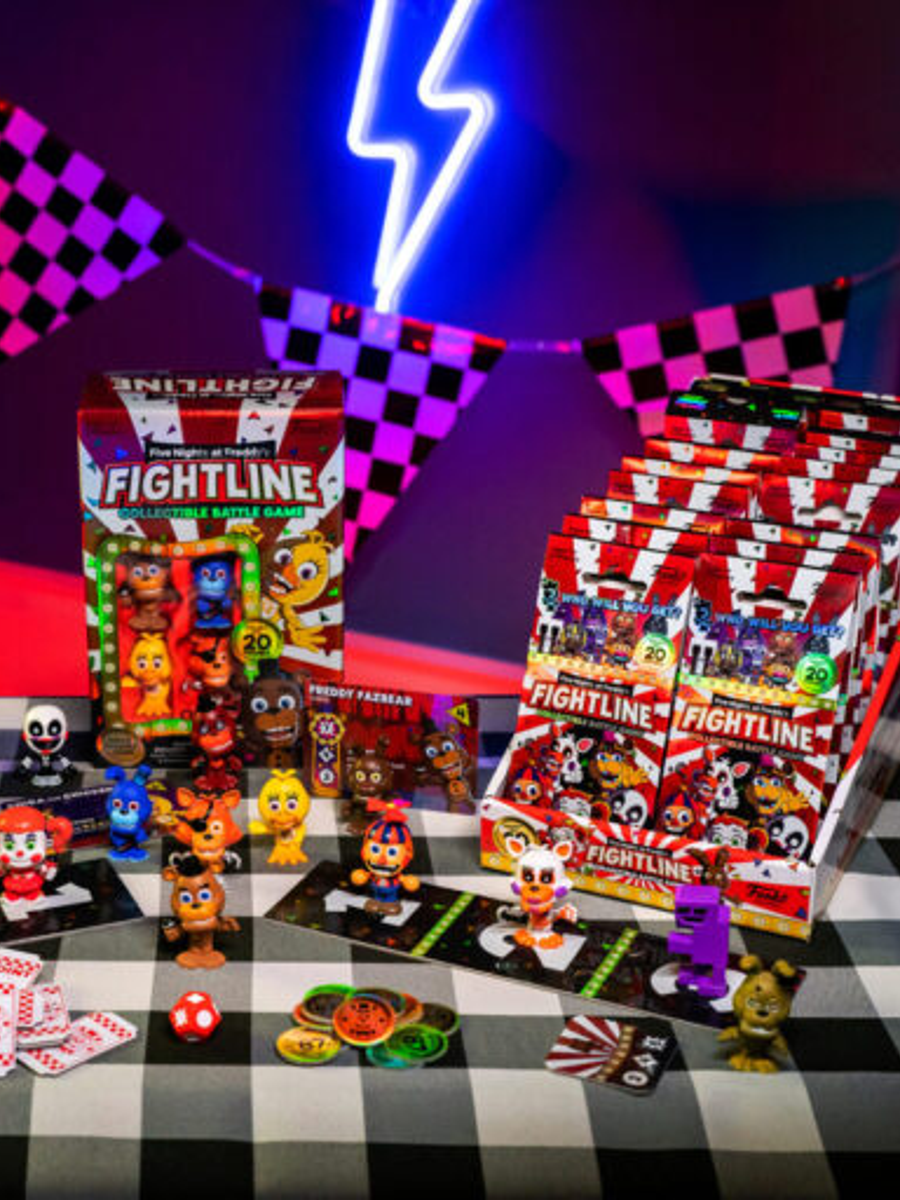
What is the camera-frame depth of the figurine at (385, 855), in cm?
94.4
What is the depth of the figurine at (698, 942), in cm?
99.6
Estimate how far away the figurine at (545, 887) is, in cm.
104.1
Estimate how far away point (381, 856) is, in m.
0.930
